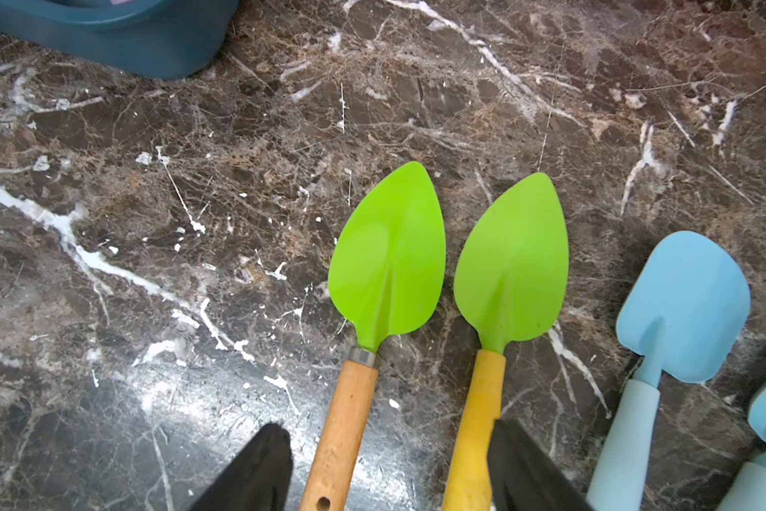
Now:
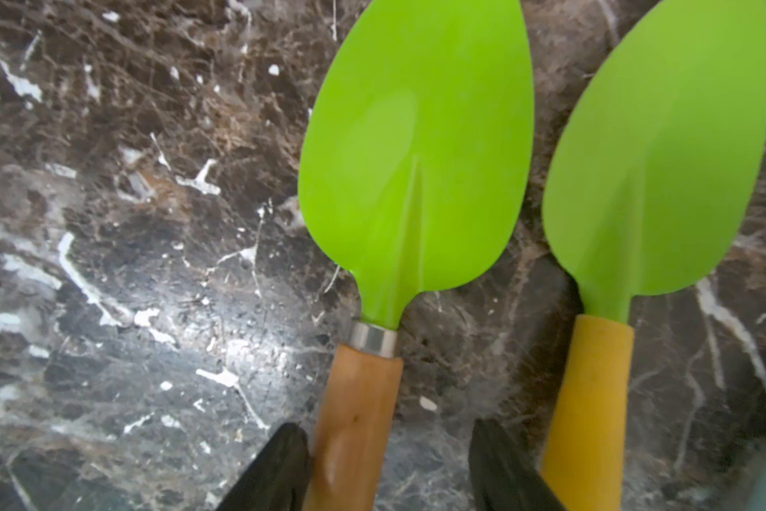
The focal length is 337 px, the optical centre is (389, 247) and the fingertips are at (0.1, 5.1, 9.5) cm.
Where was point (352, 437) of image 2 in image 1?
[349, 406]
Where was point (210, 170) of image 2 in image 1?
[282, 267]
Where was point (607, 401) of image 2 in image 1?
[489, 395]
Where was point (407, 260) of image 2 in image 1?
[382, 315]
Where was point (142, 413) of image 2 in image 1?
[231, 402]
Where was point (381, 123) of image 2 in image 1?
[370, 247]
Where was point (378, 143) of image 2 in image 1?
[368, 256]
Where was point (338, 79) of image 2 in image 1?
[350, 227]
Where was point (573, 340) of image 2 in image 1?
[475, 364]
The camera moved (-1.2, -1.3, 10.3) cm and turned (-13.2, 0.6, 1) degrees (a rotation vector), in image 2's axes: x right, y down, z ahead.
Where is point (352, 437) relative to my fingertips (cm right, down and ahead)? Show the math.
In image 1: (349, 406)
Lens distortion: small
Without the rotation = (349, 406) rotated by (13.2, -0.6, -1) degrees = (350, 320)
Parallax in y = 320 - 437 = -117 px
Pixels from centre = 320 - 247 = 73 px
Depth = (focal length * move down - pixels from centre * move ahead) / parallax = (337 * (-1.3) - 73 * 10.3) / (-117) = (-438.1 - 751.9) / (-117) = -1190 / (-117) = 10.2 cm
Right of the camera ~ -1.1 cm
Down from the camera ~ 5.4 cm
From the fingertips = (right, down, depth) - fingertips = (-1.1, 5.4, 10.2) - (0.1, 5.1, 9.5) = (-1.2, 0.3, 0.7) cm
Between the fingers? yes
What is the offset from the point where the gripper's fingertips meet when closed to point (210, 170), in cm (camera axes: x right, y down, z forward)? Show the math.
In image 1: (282, 267)
Lens distortion: small
Without the rotation = (282, 267) rotated by (13.2, -0.6, -1) degrees = (276, 191)
Parallax in x = 276 - 210 = 66 px
Pixels from centre = 276 - 389 = -113 px
Depth = (focal length * move right - pixels from centre * move ahead) / parallax = (337 * (-1.2) - (-113) * 10.3) / 66 = (-404.4 - (-1163.9)) / 66 = 759.5 / 66 = 11.5 cm
Right of the camera = (x - centre x) * depth / focal length = (210 - 389) * 11.5 / 337 = -6.1 cm
Down from the camera = (y - centre y) * depth / focal length = (170 - 247) * 11.5 / 337 = -2.6 cm
From the fingertips = (right, down, depth) - fingertips = (-6.1, -2.6, 11.5) - (0.1, 5.1, 9.5) = (-6.2, -7.7, 2.0) cm
Between the fingers? no
